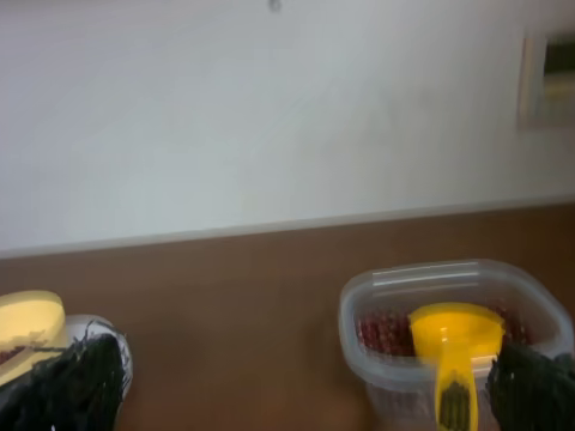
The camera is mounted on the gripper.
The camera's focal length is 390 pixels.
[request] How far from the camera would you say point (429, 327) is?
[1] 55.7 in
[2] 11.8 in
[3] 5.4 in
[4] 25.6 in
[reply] 2
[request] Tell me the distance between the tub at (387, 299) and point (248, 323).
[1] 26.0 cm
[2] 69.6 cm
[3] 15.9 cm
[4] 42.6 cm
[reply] 3
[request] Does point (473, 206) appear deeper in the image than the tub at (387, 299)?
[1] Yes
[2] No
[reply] 1
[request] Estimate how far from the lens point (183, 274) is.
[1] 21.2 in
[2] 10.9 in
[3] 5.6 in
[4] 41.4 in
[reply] 1
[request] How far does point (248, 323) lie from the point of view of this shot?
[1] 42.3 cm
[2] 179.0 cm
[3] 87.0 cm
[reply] 1
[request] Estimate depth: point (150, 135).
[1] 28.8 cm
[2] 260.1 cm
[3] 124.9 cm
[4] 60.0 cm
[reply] 4
